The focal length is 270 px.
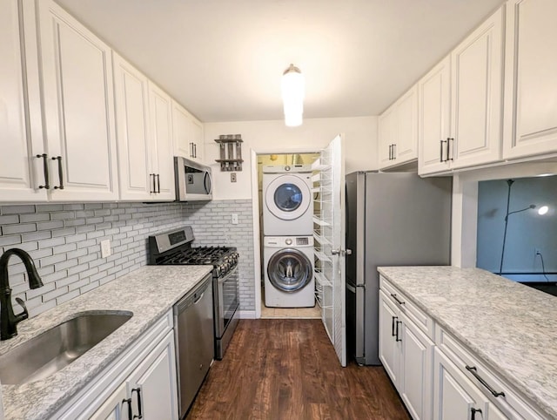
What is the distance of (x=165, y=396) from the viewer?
1.47 metres

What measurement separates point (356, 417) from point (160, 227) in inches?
87.7

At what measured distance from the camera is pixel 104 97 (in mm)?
1468

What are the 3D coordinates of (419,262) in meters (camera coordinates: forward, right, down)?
(2.18, 1.15, 0.43)

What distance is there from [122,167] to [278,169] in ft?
6.99

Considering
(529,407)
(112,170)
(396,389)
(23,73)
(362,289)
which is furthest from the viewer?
(362,289)

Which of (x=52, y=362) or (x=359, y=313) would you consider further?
(x=359, y=313)

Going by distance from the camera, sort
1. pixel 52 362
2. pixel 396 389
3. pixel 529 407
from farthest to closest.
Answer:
pixel 396 389 > pixel 52 362 > pixel 529 407

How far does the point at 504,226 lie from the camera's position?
199 centimetres

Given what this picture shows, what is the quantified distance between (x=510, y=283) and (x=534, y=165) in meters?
0.74

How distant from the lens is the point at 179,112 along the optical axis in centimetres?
249

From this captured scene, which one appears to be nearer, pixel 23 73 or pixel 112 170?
pixel 23 73

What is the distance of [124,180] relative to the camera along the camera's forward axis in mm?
1637

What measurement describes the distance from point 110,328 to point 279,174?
8.33 ft

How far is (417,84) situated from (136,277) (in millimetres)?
2619

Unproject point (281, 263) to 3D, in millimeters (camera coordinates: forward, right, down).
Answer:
(3559, 41, 716)

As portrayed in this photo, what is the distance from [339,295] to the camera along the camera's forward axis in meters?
2.33

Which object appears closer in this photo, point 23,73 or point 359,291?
point 23,73

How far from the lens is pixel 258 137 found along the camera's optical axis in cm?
315

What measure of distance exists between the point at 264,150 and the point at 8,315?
252 cm

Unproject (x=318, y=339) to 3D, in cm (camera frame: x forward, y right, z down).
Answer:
(277, 42, 134)

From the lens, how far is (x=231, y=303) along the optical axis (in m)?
2.76

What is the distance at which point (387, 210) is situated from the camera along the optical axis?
2188 mm
